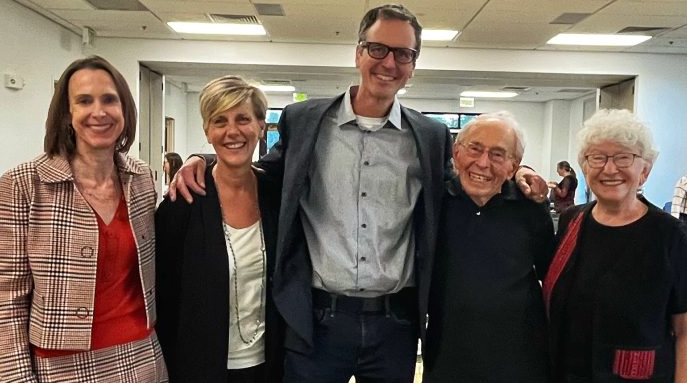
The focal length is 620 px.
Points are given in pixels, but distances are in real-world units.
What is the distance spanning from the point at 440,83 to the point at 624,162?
9578mm

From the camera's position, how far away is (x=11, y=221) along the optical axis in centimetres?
157

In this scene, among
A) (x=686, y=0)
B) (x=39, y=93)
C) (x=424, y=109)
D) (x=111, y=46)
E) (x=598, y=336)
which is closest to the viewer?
(x=598, y=336)

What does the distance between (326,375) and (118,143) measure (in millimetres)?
881

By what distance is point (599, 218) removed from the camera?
178 centimetres

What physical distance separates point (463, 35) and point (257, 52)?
315 centimetres

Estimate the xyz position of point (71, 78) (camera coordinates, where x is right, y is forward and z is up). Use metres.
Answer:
(-0.73, 1.67, 0.30)

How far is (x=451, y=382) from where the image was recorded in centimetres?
175

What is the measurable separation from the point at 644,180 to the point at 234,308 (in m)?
1.21

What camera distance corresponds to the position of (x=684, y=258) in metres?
1.69

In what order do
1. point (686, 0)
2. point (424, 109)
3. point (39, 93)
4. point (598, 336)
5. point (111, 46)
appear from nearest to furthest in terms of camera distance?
point (598, 336), point (686, 0), point (39, 93), point (111, 46), point (424, 109)

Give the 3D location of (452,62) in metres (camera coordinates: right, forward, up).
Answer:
(1.73, 9.89, 2.04)

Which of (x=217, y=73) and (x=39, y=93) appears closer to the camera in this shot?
(x=39, y=93)

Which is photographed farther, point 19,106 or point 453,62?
point 453,62

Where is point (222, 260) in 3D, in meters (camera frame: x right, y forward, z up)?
(-0.33, 1.72, -0.19)

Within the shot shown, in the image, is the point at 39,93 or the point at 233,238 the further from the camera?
the point at 39,93

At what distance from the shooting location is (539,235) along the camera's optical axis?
5.93ft

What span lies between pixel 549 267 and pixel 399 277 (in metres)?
0.45

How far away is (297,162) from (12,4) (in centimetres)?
706

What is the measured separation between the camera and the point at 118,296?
167 centimetres

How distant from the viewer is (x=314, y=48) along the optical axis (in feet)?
32.1

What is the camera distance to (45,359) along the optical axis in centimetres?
162

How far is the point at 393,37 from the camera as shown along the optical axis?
5.87 ft
